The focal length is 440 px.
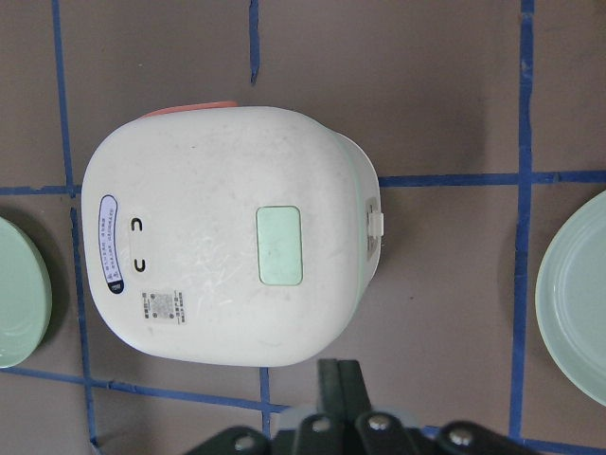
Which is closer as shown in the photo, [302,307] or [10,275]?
[302,307]

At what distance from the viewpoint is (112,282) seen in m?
0.283

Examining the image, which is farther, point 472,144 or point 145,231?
point 472,144

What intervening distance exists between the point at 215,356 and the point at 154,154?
130 millimetres

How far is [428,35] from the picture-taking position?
38.4cm

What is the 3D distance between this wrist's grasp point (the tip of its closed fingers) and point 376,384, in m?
0.298

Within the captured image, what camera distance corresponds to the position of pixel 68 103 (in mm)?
508

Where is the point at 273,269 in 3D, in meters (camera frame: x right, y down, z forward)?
(-0.018, 0.024, 0.249)

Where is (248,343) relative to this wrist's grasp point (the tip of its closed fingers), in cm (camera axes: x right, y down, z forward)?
(-4.5, 1.1, 10.2)

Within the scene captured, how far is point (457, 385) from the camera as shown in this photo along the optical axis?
0.412 meters

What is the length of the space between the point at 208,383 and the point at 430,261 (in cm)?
28.1

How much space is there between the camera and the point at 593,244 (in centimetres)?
35.1

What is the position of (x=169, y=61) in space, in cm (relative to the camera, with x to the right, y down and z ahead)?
(-14.2, -17.5, 46.2)

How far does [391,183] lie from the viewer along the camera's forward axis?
40.8cm

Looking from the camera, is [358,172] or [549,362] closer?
[358,172]

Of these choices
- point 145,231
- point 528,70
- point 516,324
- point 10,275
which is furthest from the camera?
point 10,275

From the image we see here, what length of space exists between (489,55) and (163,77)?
320 millimetres

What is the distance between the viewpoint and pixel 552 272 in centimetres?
36.2

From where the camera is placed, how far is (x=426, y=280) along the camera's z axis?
0.409m

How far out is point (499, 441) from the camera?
10.4 centimetres

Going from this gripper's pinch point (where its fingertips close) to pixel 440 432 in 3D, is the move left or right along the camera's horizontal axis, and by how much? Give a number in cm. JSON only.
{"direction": "right", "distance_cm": 2.2}

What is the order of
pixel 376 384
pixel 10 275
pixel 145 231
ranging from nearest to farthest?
pixel 145 231, pixel 376 384, pixel 10 275

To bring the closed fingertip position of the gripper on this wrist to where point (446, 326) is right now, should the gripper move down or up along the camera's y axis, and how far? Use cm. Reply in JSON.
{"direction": "down", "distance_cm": 3.4}

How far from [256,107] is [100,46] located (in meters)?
0.326

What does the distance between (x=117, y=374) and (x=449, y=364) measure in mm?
386

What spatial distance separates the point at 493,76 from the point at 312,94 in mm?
160

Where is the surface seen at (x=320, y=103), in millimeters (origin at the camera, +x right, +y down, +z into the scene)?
(15, -118, 419)
